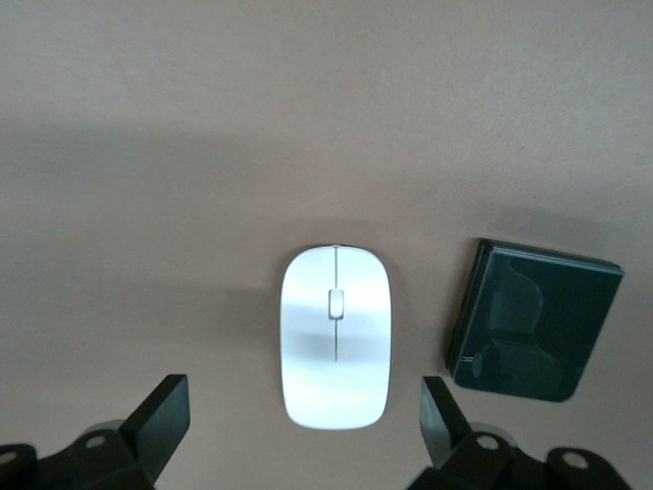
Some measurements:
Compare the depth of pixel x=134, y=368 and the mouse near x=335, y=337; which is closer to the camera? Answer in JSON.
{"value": "mouse near x=335, y=337"}

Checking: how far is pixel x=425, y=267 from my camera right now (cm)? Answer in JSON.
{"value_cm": 21.4}

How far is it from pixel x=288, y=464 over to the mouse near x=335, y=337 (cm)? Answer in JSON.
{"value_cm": 11.1}

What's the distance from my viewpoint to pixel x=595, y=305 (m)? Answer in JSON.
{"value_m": 0.207}

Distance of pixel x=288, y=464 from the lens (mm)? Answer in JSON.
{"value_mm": 251}

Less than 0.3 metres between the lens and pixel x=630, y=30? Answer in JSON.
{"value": true}

